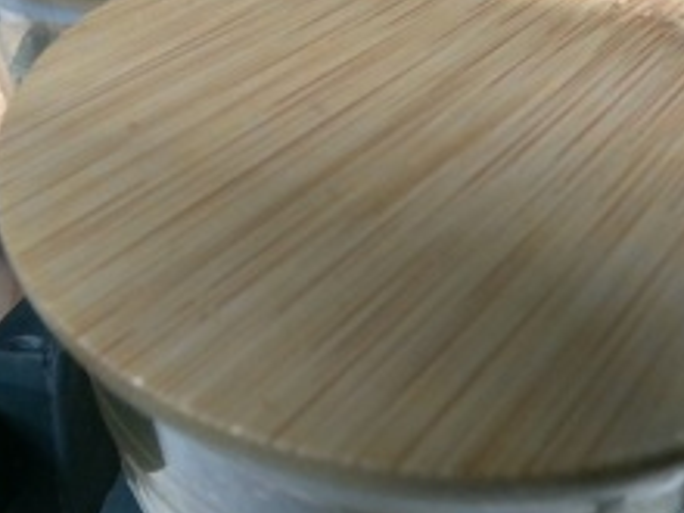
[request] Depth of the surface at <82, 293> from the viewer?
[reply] ~56 millimetres.
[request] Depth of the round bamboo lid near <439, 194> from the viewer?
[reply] ~65 millimetres.
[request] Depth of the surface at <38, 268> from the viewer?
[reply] ~58 millimetres.
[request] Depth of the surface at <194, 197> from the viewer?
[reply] ~64 millimetres.
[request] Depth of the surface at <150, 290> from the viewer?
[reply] ~57 millimetres.
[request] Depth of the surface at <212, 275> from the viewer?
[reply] ~58 millimetres.
